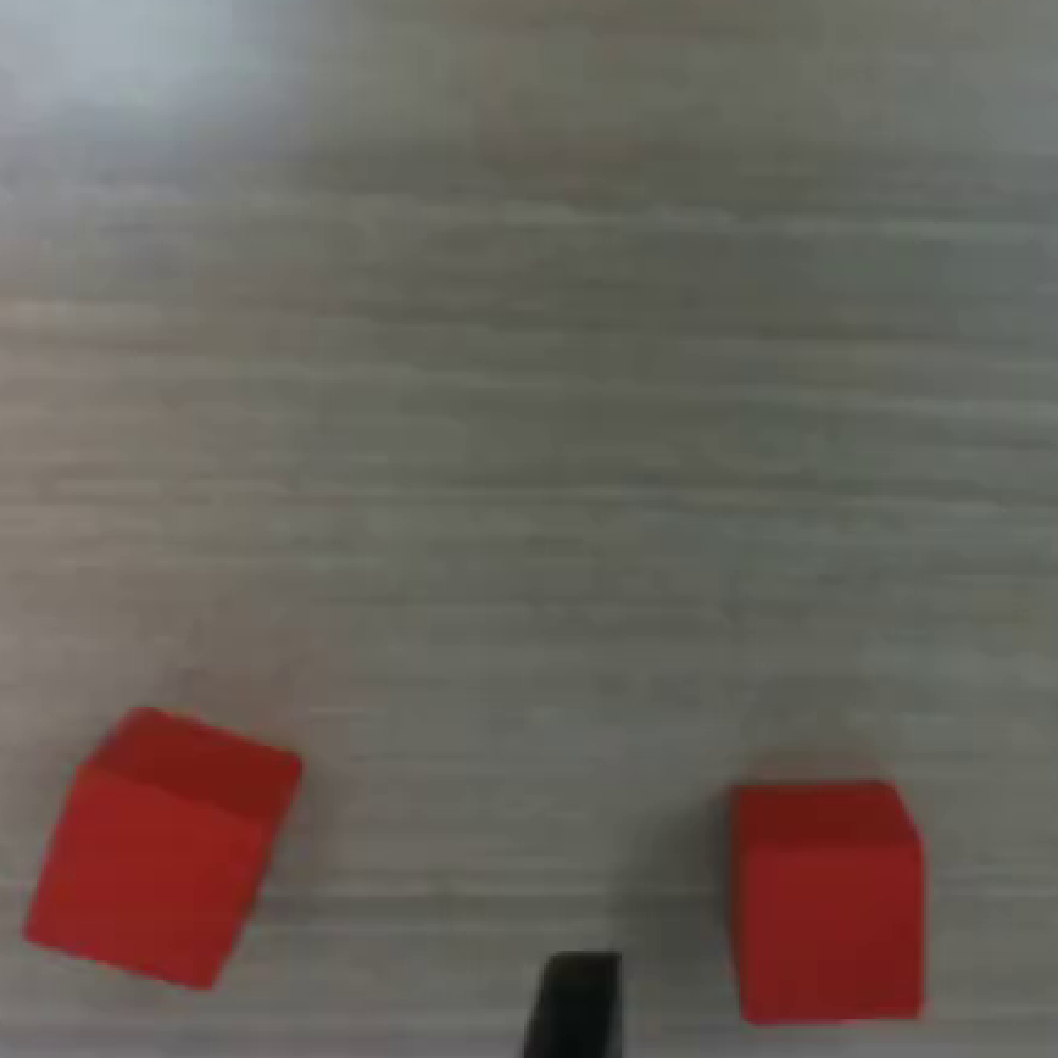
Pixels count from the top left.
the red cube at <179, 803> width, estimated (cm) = 3
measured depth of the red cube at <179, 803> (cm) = 20
